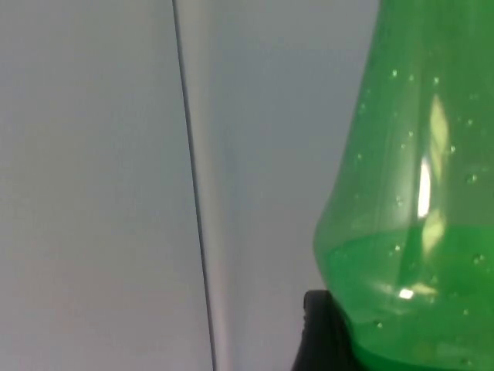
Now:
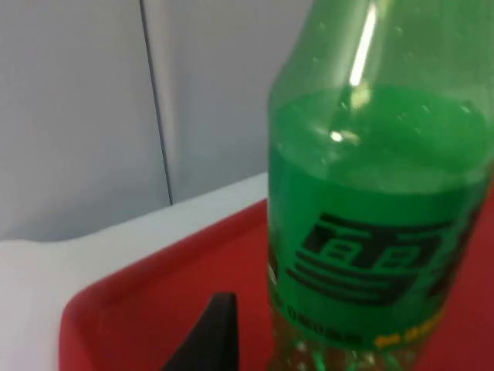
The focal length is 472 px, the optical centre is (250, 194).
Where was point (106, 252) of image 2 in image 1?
out of view
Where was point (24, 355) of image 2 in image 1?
out of view
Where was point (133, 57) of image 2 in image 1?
[188, 282]
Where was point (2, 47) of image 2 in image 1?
[64, 284]
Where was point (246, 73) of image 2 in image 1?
[299, 287]
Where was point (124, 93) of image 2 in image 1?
[177, 317]
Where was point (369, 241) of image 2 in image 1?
moved
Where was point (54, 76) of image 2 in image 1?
[110, 307]
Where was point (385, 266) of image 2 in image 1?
out of view
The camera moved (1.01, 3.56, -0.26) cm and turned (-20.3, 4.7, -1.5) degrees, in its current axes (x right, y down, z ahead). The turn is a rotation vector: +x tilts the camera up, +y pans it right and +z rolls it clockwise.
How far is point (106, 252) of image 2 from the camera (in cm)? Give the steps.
In image 1: out of view, so can't triangulate
Estimated depth ≈ 32.4 cm
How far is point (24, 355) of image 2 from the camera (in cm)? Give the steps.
In image 1: out of view, so can't triangulate
Estimated depth ≈ 25.9 cm
